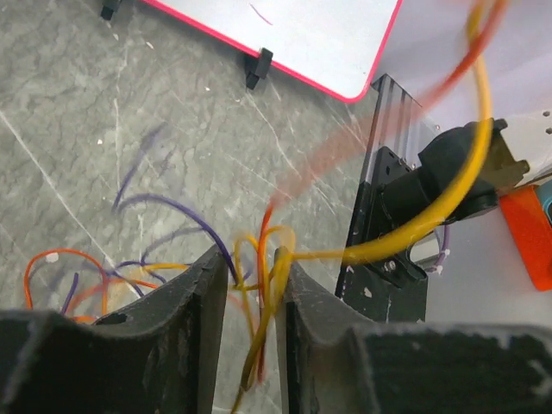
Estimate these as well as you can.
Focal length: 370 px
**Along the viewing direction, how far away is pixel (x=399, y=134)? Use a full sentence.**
Pixel (x=399, y=134) sits 23.0 inches from the camera.

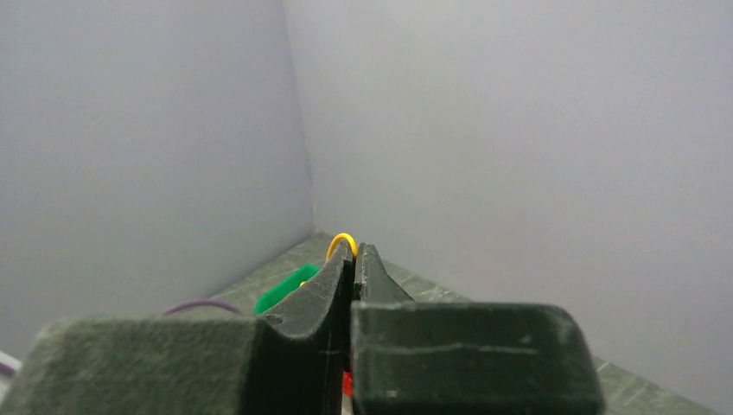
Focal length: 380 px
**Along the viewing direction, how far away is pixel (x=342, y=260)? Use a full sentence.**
Pixel (x=342, y=260) sits 4.7 inches from the camera.

